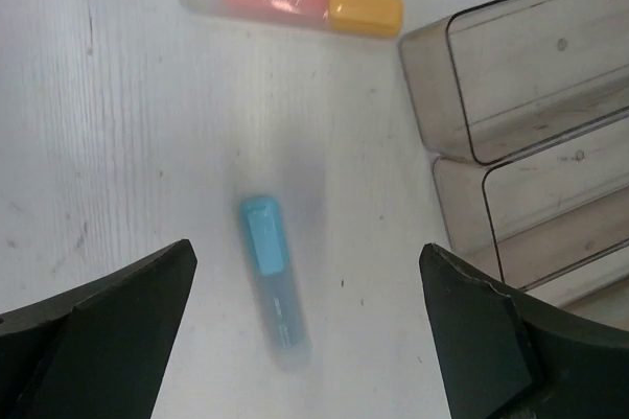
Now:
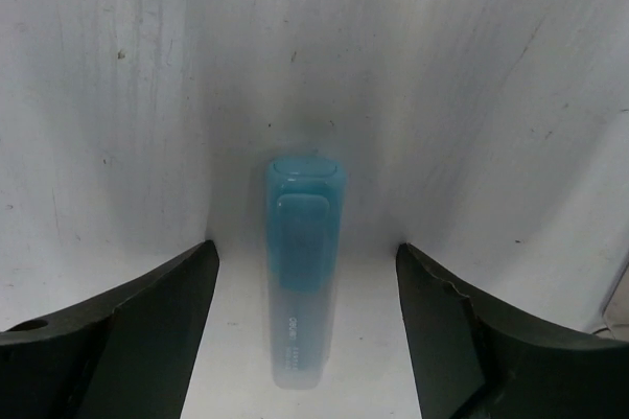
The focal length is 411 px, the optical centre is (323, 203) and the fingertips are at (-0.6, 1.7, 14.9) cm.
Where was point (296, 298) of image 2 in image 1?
[274, 280]
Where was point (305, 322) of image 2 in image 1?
[286, 299]
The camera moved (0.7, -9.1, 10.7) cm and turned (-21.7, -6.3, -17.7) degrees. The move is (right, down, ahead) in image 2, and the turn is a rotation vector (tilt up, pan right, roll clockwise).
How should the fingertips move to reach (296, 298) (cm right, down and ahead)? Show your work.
Same point in image 1: (274, 280)
Lens distortion: small
Corrected for the turn = (274, 280) rotated by (21.7, 6.3, 17.7) degrees = (322, 113)
Disparity in y = 113 - 298 = -185 px
Pixels from centre = 113 - 203 = -90 px
Depth = (focal length * move down - pixels from centre * move ahead) / disparity = (411 * (-9.1) - (-90) * 10.7) / (-185) = (-3740.1 - (-963)) / (-185) = -2777.1 / (-185) = 15.0 cm
Right of the camera = (x - centre x) * depth / focal length = (296 - 323) * 15.0 / 411 = -1.0 cm
Down from the camera = (y - centre y) * depth / focal length = (298 - 203) * 15.0 / 411 = 3.5 cm
Offset = (right, down, depth) - fingertips = (-1.0, 3.5, 15.0) - (-0.6, 1.7, 14.9) = (-0.4, 1.8, 0.1) cm
Between the fingers? maybe
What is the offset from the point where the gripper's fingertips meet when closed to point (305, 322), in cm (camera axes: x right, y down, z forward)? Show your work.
Same point in image 1: (286, 299)
Lens distortion: small
Corrected for the turn = (286, 299) rotated by (21.7, 6.3, 17.7) degrees = (328, 135)
Disparity in y = 135 - 322 = -187 px
Pixels from centre = 135 - 203 = -68 px
Depth = (focal length * move down - pixels from centre * move ahead) / disparity = (411 * (-9.1) - (-68) * 10.7) / (-187) = (-3740.1 - (-727.6)) / (-187) = -3012.5 / (-187) = 16.1 cm
Right of the camera = (x - centre x) * depth / focal length = (305 - 323) * 16.1 / 411 = -0.7 cm
Down from the camera = (y - centre y) * depth / focal length = (322 - 203) * 16.1 / 411 = 4.7 cm
Offset = (right, down, depth) - fingertips = (-0.7, 4.7, 16.1) - (-0.6, 1.7, 14.9) = (-0.1, 3.0, 1.2) cm
Between the fingers? no
